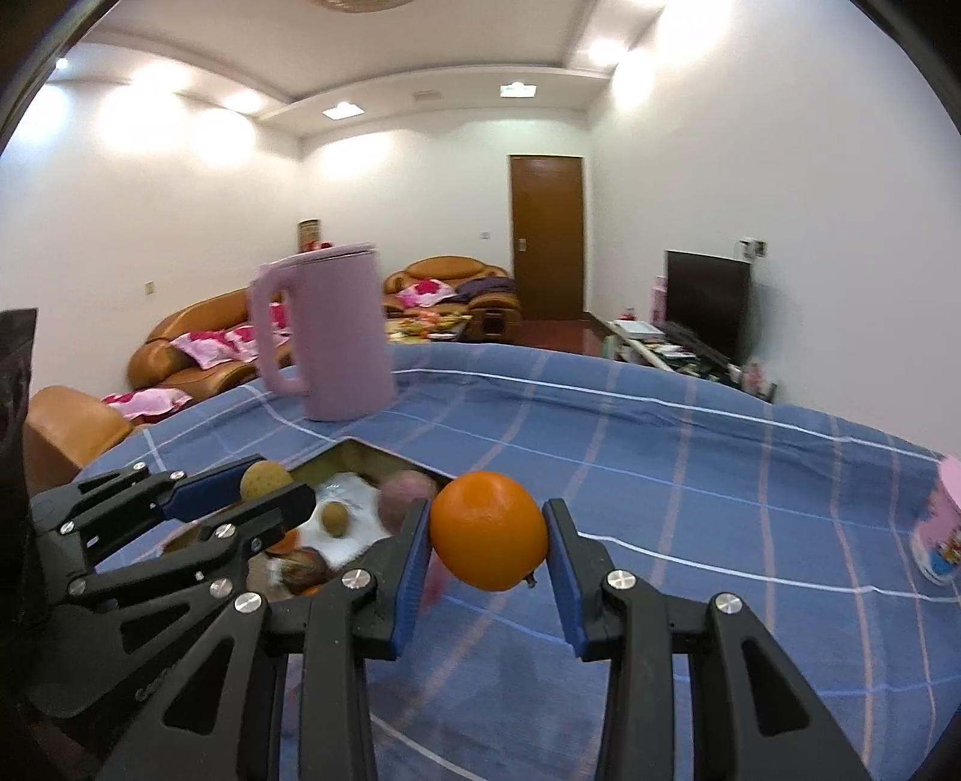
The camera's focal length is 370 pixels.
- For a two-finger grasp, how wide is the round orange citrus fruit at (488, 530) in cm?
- 3.3 cm.
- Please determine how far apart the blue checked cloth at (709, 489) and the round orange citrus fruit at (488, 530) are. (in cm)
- 27.7 cm.
